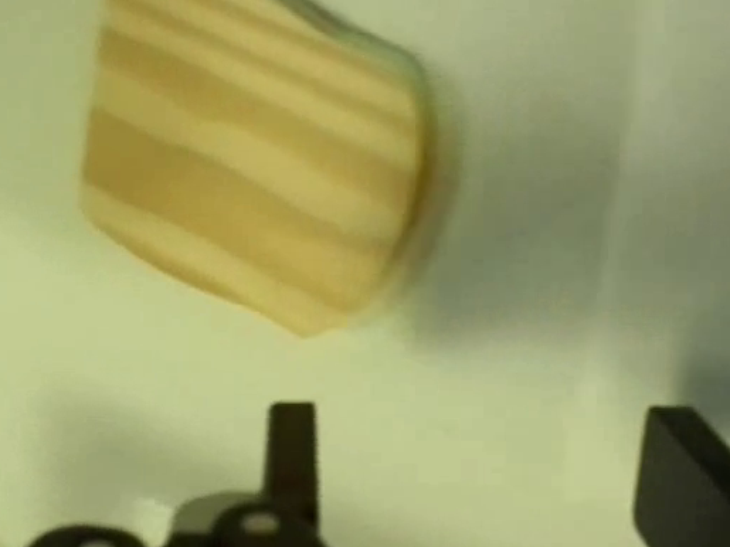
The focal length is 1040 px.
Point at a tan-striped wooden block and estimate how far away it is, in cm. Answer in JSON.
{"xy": [250, 150], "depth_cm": 20.0}
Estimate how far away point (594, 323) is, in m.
0.188
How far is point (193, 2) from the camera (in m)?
0.191
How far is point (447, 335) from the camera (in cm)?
20.5
